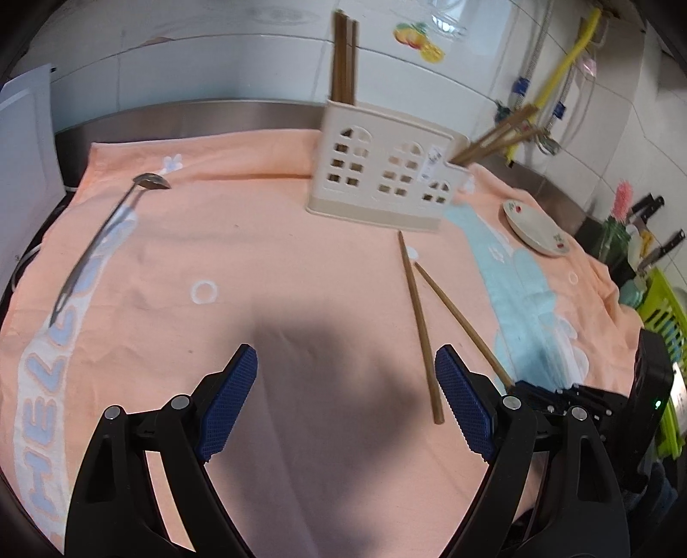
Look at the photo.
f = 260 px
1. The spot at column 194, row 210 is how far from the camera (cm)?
From the viewpoint of this photo, the spot at column 194, row 210 is 27.4 centimetres away.
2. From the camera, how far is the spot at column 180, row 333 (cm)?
Seen from the camera, the spot at column 180, row 333 lies at a depth of 17.3 centimetres.
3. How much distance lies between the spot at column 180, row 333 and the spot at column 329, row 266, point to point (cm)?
The actual distance between the spot at column 180, row 333 and the spot at column 329, row 266 is close to 15.5 centimetres.
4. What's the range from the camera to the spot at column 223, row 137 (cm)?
The spot at column 223, row 137 lies at roughly 31.9 centimetres from the camera.
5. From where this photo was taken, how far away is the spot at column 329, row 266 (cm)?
From the viewpoint of this photo, the spot at column 329, row 266 is 26.5 centimetres away.
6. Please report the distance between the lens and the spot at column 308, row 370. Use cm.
The spot at column 308, row 370 appears at a camera distance of 18.4 centimetres.
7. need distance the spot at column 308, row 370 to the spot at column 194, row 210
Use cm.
The spot at column 308, row 370 and the spot at column 194, row 210 sit about 23.3 centimetres from each other.
